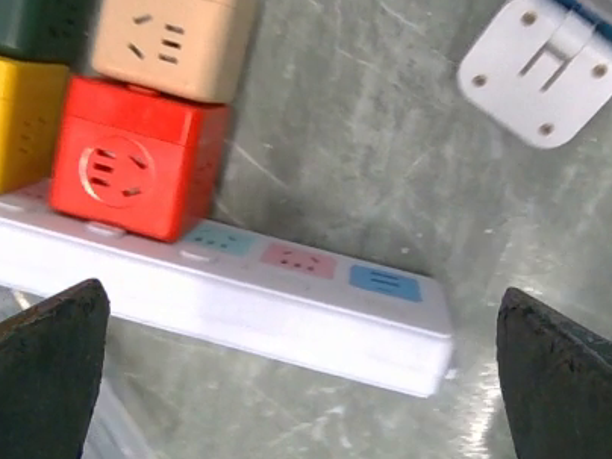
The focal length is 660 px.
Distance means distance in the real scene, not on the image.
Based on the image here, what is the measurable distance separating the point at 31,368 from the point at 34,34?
22.7 centimetres

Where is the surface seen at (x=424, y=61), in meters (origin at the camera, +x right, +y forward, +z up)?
(0.061, 0.330, 0.085)

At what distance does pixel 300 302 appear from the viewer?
0.881 ft

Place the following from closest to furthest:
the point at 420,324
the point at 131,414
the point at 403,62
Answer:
the point at 420,324 → the point at 403,62 → the point at 131,414

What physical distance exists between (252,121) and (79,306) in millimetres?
221

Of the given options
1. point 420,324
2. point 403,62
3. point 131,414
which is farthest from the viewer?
point 131,414

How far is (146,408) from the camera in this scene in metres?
0.363

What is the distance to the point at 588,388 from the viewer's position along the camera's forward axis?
9.5 cm

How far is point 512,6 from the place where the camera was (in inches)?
11.49

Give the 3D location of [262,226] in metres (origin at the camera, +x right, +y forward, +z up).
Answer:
(-0.022, 0.346, 0.002)

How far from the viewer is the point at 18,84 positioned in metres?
0.289

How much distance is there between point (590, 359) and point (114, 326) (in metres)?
0.302

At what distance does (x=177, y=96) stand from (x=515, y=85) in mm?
156

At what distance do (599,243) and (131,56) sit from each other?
247 mm

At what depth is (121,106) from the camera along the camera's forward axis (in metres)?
0.278

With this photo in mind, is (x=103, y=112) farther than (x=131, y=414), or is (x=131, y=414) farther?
(x=131, y=414)

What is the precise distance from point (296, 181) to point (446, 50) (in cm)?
10.1

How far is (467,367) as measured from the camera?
347mm

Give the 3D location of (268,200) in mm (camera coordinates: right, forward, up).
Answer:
(-19, 344, 15)

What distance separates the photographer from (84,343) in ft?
0.443

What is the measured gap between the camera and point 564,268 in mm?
337

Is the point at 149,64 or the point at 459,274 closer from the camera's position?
the point at 149,64
